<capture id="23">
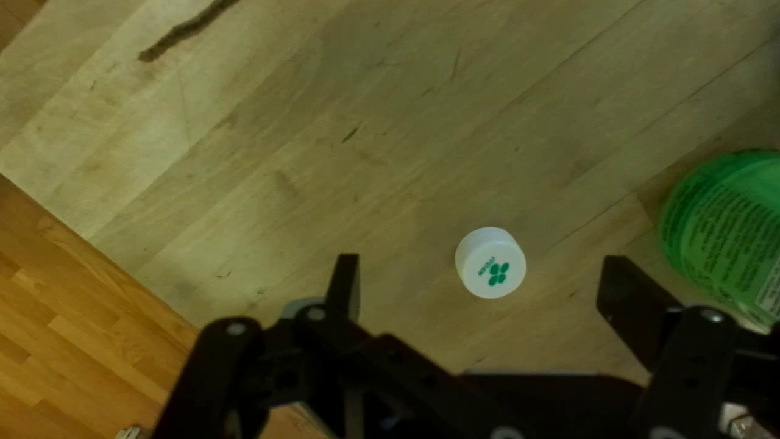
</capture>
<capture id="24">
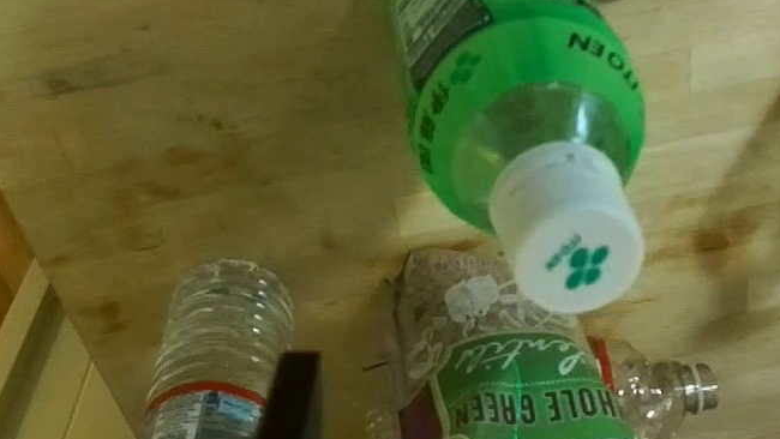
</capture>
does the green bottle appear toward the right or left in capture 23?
Right
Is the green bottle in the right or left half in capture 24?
Right
